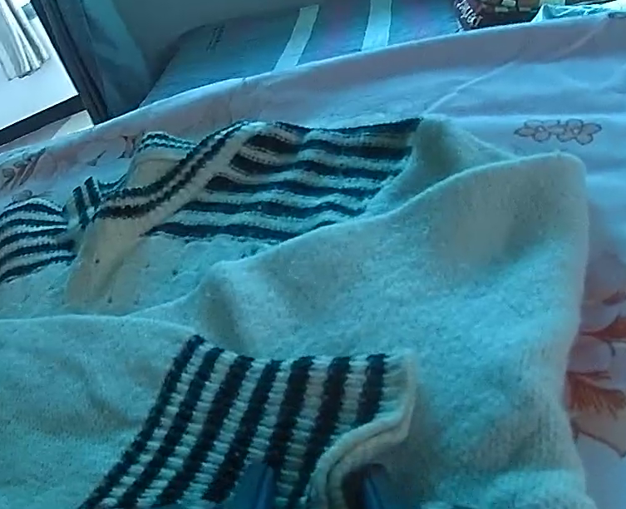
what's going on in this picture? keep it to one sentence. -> a cream knit sweater with dark striped trim is lying on a pale floral sheet, with the tips of a gripper just in view at the bottom.
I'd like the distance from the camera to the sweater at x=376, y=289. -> About 0.202 m.
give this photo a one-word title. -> sweater
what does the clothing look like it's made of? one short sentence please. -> it looks like a soft, woolly knit.
